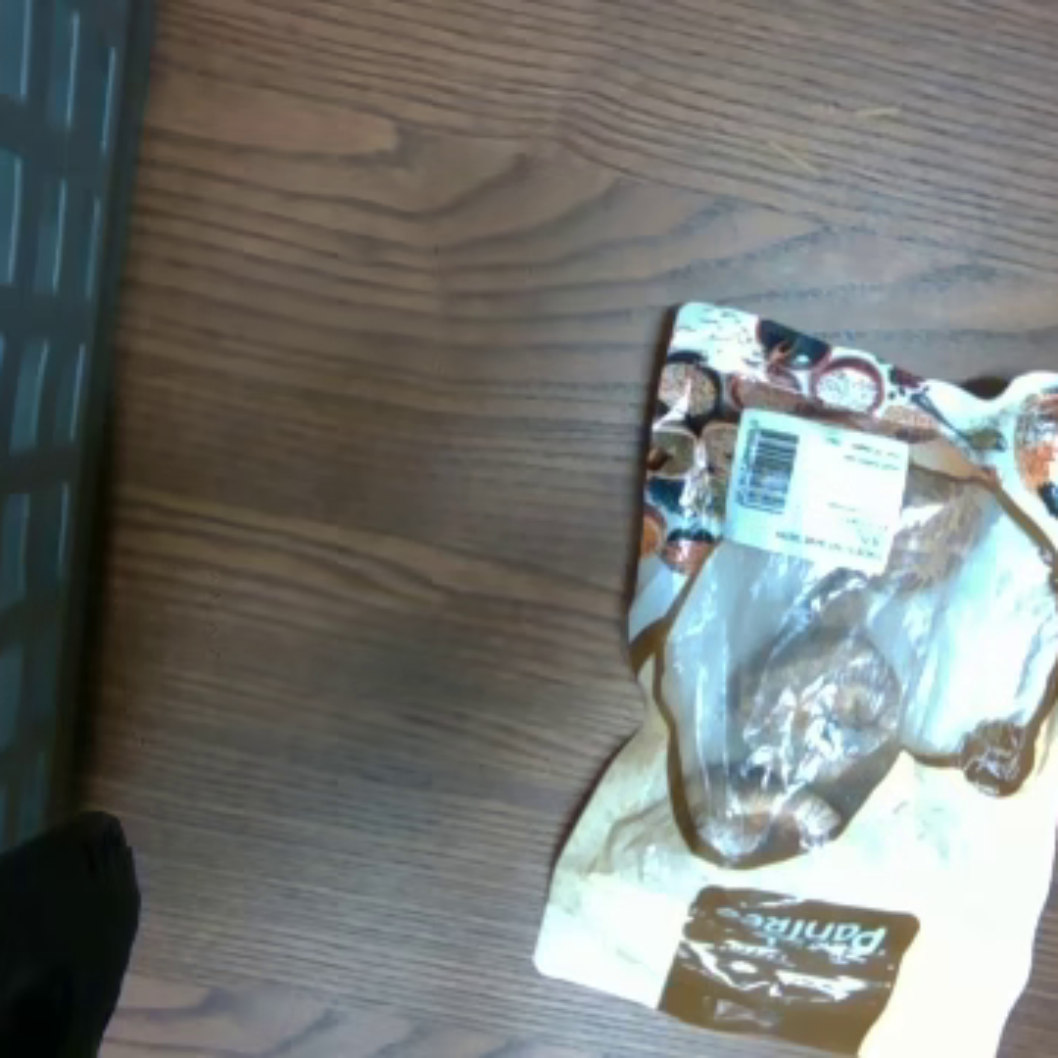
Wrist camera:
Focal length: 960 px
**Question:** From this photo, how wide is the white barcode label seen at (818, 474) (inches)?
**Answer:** Around 2 in

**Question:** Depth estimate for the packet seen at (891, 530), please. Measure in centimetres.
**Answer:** Around 28 cm

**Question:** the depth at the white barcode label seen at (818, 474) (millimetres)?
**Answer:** Around 275 mm

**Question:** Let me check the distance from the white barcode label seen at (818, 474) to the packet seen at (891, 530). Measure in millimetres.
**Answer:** Around 27 mm

